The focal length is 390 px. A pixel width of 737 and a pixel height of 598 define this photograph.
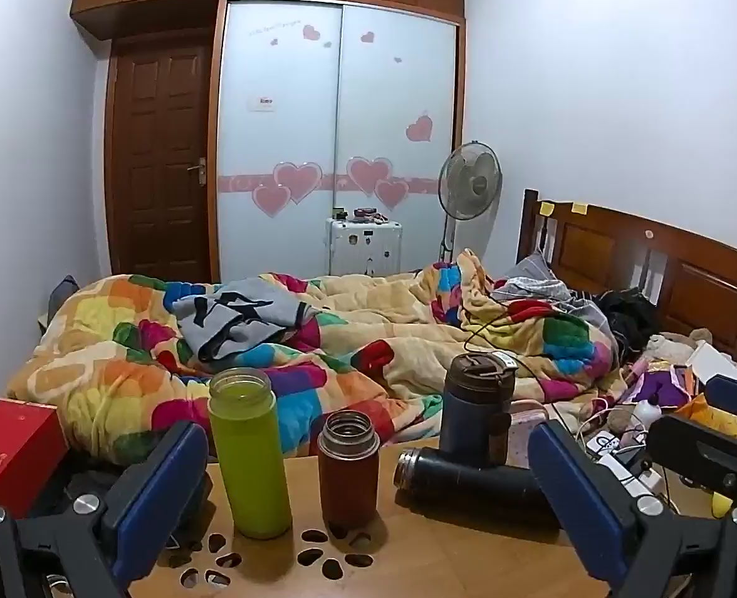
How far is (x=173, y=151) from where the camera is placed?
2.388 metres

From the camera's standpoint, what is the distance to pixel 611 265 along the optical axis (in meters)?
1.284

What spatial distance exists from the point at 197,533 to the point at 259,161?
2.109 meters

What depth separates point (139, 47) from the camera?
2.017 metres

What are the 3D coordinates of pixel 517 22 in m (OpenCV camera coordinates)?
(0.807, -1.521, 1.582)

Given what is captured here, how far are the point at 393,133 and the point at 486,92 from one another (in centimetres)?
63.6

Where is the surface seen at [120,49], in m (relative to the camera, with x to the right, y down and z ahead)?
(-1.844, -1.886, 1.965)

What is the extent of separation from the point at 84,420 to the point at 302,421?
0.405 meters

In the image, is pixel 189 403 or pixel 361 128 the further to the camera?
pixel 361 128

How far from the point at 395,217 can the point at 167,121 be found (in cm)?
180.1

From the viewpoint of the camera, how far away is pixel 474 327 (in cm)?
101.7

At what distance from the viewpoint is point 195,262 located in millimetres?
2690

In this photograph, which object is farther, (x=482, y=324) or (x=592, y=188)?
(x=592, y=188)

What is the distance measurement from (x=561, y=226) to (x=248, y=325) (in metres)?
1.368

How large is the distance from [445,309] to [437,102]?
5.574ft

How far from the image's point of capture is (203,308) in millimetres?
920

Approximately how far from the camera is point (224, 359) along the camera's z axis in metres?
0.814

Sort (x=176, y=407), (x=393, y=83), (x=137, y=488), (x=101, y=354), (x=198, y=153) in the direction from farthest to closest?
(x=198, y=153) → (x=393, y=83) → (x=101, y=354) → (x=176, y=407) → (x=137, y=488)

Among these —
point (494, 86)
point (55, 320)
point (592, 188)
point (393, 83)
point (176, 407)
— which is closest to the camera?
point (176, 407)

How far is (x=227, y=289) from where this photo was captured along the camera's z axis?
1047 mm

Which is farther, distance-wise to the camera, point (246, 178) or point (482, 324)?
point (246, 178)

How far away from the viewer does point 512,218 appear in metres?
1.923

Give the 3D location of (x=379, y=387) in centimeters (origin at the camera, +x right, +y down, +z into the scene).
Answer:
(2.2, 17.8, 76.5)
